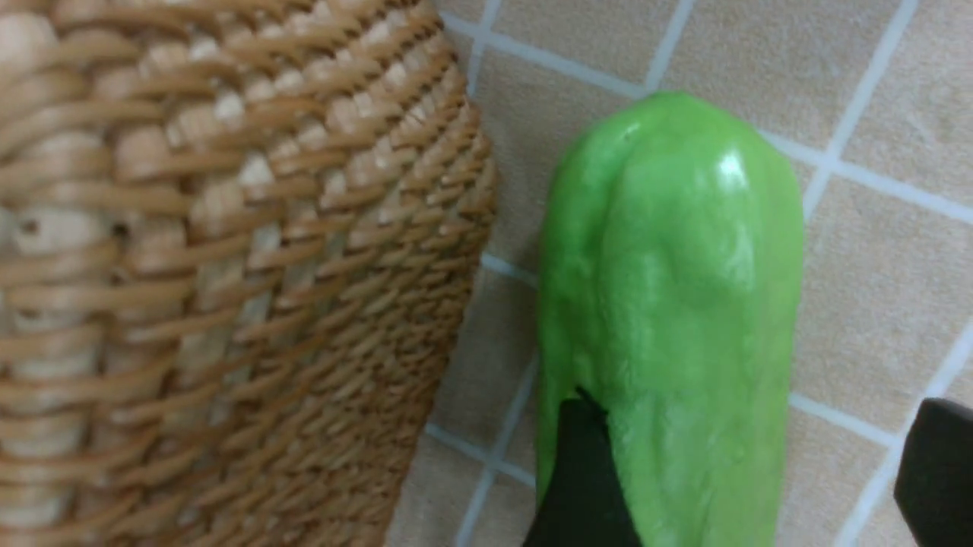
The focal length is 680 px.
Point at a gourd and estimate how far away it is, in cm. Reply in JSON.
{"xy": [676, 304], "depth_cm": 10.4}
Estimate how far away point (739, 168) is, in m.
0.10
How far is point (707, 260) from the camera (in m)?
0.10
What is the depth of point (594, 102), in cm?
15.4
